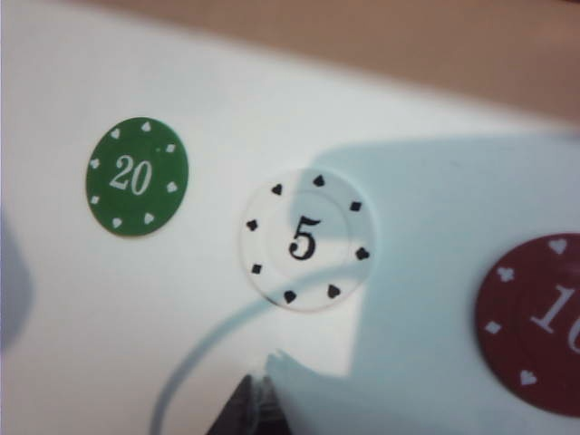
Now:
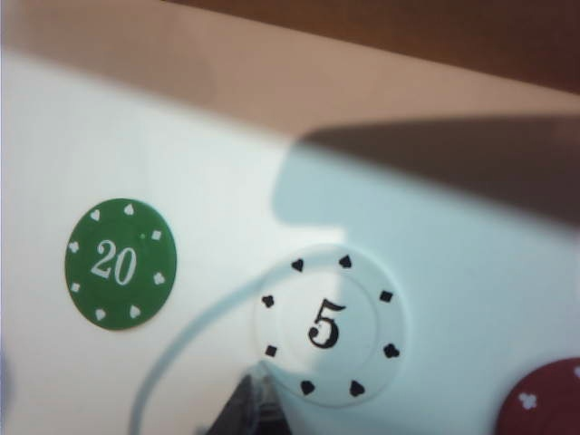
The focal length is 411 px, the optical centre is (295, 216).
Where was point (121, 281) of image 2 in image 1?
[137, 191]
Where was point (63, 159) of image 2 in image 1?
[88, 86]
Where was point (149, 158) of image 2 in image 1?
[165, 80]
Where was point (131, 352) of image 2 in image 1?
[144, 255]
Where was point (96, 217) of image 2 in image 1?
[116, 136]
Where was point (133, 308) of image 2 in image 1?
[147, 215]
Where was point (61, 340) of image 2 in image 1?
[79, 249]
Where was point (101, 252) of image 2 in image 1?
[119, 166]
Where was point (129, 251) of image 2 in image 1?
[145, 164]
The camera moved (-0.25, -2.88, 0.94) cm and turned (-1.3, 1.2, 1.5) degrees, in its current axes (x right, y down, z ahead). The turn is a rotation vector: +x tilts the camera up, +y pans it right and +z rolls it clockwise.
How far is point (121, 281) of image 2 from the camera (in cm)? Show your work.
In image 1: (137, 191)
Lens distortion: small
Without the rotation = (137, 191) rotated by (1.3, -1.2, -1.5) degrees = (126, 186)
Parallax in y = 186 - 281 = -95 px
Pixels from centre = 186 - 216 = -30 px
Depth = (focal length × move down - pixels from centre × move ahead) / parallax = (411 × (-2.88) - (-30) × 0.94) / (-95) = (-1183.68 - (-28.2)) / (-95) = -1155.48 / (-95) = 12.2 cm
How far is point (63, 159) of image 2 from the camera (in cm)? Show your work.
In image 1: (88, 86)
Lens distortion: small
Without the rotation = (88, 86) rotated by (1.3, -1.2, -1.5) degrees = (72, 80)
Parallax in y = 80 - 159 = -79 px
Pixels from centre = 80 - 216 = -136 px
Depth = (focal length × move down - pixels from centre × move ahead) / parallax = (411 × (-2.88) - (-136) × 0.94) / (-79) = (-1183.68 - (-127.84)) / (-79) = -1055.84 / (-79) = 13.4 cm
